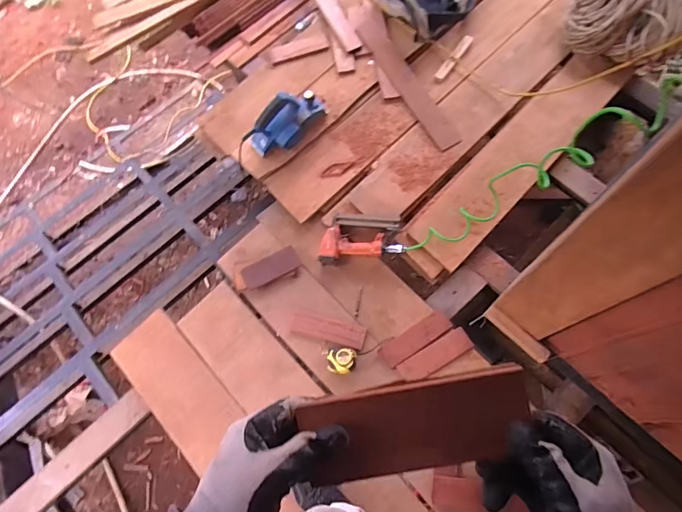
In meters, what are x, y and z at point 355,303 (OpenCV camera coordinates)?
(0.044, 0.141, 1.314)

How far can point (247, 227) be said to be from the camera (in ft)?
5.175

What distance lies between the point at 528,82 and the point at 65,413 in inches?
81.19

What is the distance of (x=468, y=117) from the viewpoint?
145.7 cm

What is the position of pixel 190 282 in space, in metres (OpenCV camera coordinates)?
(-0.556, 0.097, 1.628)

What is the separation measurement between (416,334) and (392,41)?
1033 millimetres

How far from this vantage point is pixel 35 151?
2.353 m

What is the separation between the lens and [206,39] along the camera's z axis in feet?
5.618

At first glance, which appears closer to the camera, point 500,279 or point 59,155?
point 500,279

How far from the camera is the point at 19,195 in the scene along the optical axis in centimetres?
224.3

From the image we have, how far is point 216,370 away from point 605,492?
1.100 meters

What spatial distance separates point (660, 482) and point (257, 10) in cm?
199.6

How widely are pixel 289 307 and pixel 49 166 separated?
1.799 meters

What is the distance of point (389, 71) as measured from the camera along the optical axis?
1.541 meters

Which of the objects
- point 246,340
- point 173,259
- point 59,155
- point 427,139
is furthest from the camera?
point 59,155

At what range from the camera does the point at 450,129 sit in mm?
1448

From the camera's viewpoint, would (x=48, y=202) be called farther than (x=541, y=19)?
Yes

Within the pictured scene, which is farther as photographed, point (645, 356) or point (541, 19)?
point (541, 19)

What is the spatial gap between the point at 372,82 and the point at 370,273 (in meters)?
0.695

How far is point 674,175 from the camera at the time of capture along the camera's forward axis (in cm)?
48.0

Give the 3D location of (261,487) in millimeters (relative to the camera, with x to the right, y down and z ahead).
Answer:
(-56, 162, 309)

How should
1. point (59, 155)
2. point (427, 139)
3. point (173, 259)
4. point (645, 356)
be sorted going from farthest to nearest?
point (59, 155)
point (173, 259)
point (427, 139)
point (645, 356)

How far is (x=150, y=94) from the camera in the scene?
2492mm
